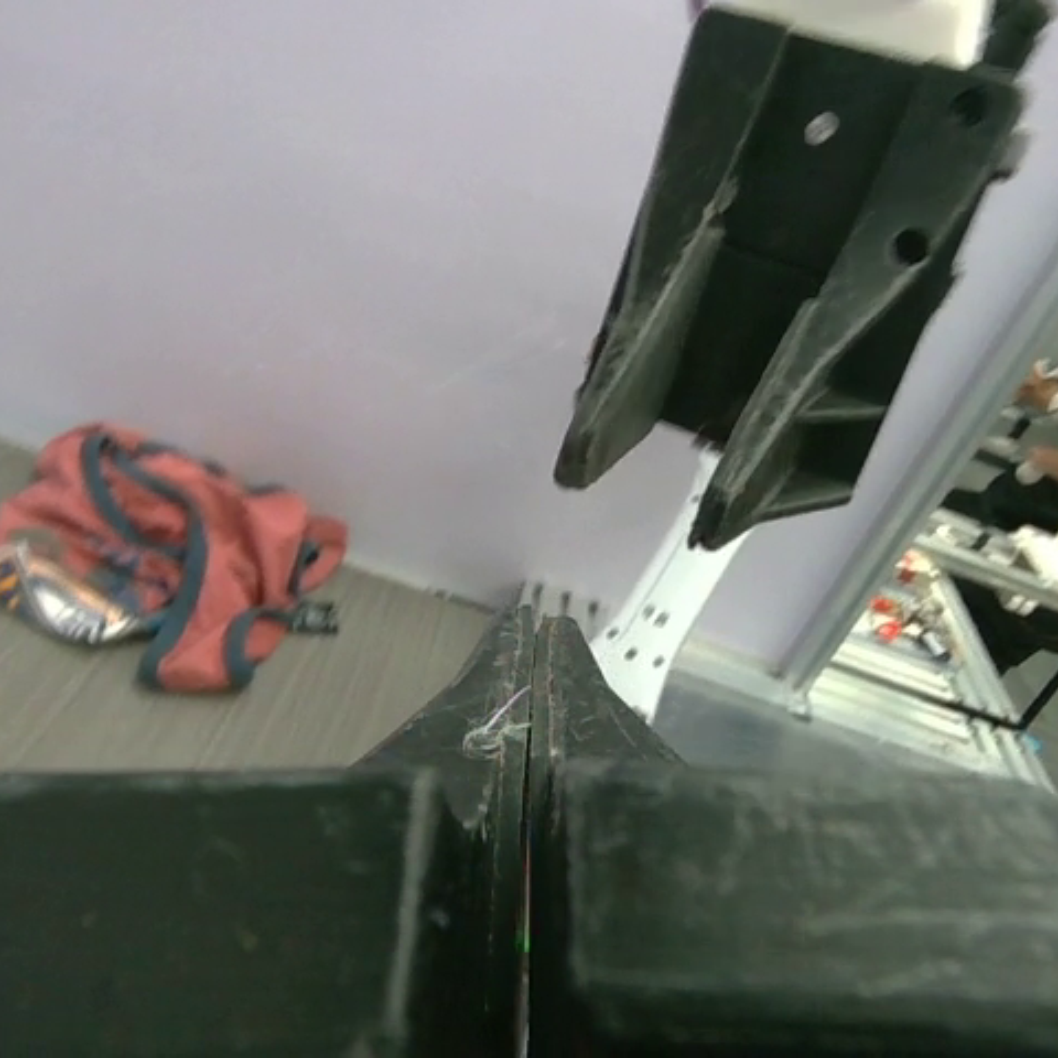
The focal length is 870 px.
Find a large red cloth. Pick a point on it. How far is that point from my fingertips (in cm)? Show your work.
Where the fingertips would meet: pixel (527, 631), depth ≈ 14.9 cm
Large red cloth: pixel (214, 556), depth ≈ 67.8 cm
Forward = object depth - fingertip depth = 67.8 - 14.9 = 52.9 cm
Right of the fingertips ≈ -25.4 cm
Down from the fingertips ≈ 0.2 cm
Straight-line distance = √(forward² + right² + down²) = √(52.9² + (-25.4)² + 0.2²) = 58.7 cm
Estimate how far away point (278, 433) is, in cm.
81.3
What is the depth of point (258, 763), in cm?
60.1
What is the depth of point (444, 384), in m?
0.772
